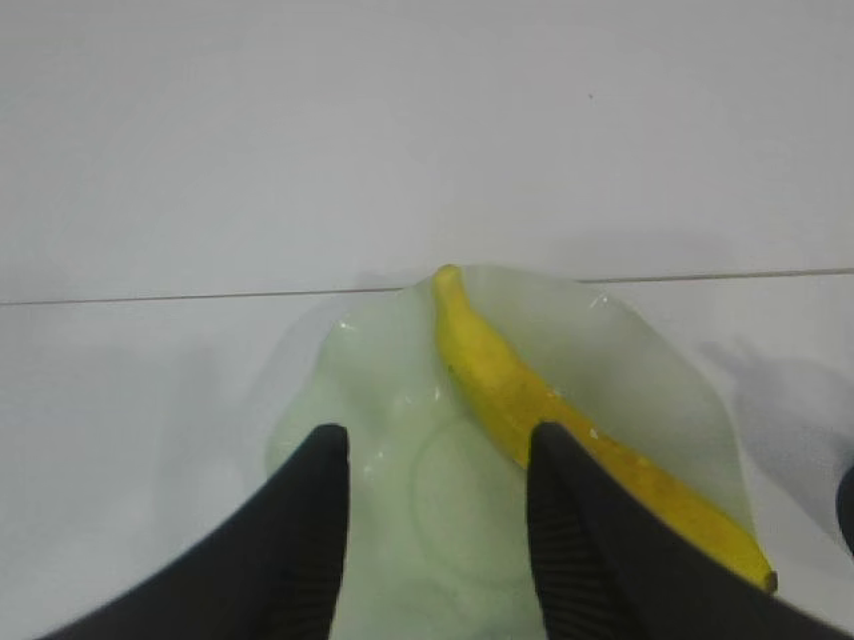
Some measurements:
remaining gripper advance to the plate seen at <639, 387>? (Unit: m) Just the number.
0.203
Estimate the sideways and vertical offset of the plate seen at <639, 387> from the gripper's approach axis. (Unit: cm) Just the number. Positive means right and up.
+10.7, -9.4
